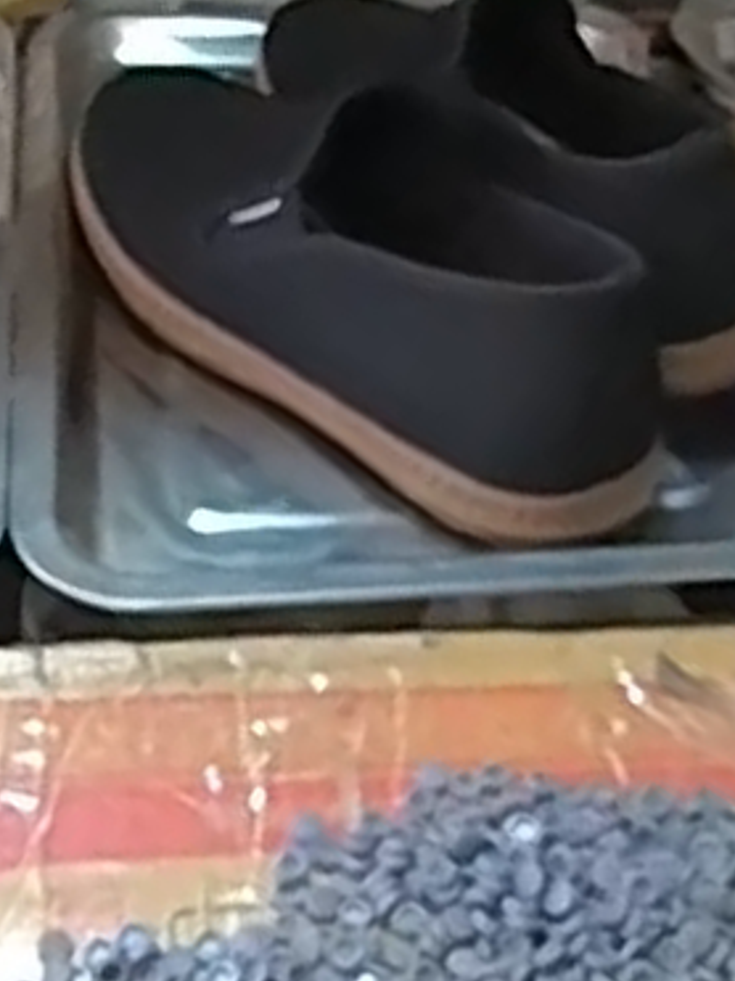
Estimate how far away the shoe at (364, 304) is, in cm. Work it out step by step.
Opposite edges: (88, 105), (659, 481)
True size across the view ≈ 22.4 cm
Size in the image = √((659 - 88)² + (481 - 105)²) = 684 px
Focal length ≈ 1820 px
Distance from the camera = focal length × true size / size in the image = 1820 × 22.4 / 684 = 59.6 cm
